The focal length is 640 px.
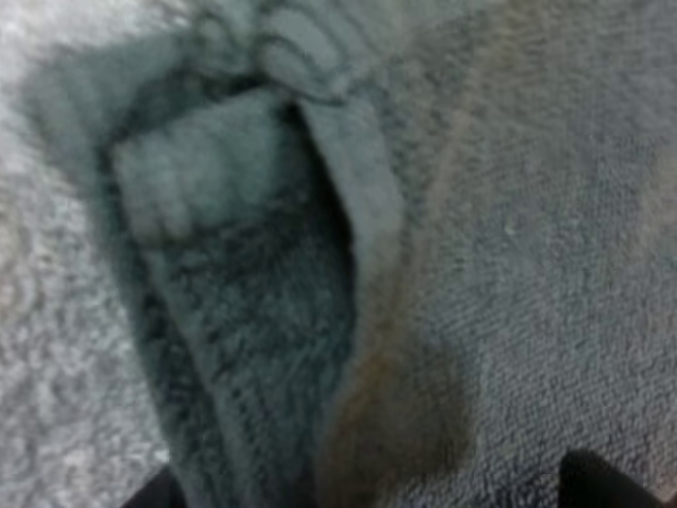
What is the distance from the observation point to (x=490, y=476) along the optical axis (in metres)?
0.117

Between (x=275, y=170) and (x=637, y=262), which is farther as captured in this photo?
(x=637, y=262)

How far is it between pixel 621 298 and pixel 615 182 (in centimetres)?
2.4

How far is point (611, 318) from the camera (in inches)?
5.13

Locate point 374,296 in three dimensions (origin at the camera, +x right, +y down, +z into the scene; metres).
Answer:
(0.004, 0.006, 0.115)

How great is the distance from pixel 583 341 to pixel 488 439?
2.8 centimetres

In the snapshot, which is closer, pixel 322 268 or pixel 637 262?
pixel 322 268

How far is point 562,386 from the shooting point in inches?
4.92

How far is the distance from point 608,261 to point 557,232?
12mm

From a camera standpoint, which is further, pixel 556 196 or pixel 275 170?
pixel 556 196

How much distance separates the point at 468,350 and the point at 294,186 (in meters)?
0.045

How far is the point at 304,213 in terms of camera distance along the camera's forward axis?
112 mm

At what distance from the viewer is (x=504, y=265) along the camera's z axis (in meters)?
0.127

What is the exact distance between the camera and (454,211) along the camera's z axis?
124 mm

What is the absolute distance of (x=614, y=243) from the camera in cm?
13.2

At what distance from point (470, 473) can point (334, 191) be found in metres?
0.057

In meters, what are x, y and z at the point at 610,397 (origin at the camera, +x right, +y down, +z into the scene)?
(0.050, 0.026, 0.126)

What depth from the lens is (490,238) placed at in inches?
4.97

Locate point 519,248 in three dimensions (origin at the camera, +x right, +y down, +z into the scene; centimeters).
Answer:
(3.3, -0.3, 12.8)

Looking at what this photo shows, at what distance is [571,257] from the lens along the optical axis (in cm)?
13.1

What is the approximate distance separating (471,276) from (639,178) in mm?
42
